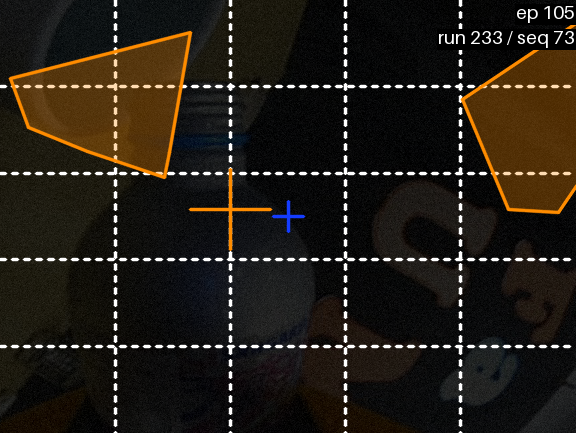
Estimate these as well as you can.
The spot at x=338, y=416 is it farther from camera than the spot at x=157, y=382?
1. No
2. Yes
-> 2.
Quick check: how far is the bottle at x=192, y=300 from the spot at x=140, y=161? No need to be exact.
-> 4cm
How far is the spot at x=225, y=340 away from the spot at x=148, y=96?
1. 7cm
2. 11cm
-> 1.
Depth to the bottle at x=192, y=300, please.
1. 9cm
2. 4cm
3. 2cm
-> 1.
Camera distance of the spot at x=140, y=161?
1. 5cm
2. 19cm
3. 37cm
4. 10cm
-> 4.
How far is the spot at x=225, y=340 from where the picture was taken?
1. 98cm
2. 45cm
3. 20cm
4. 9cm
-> 4.
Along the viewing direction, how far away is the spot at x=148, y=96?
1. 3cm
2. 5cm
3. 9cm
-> 3.
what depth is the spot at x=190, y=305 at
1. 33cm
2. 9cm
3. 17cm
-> 2.
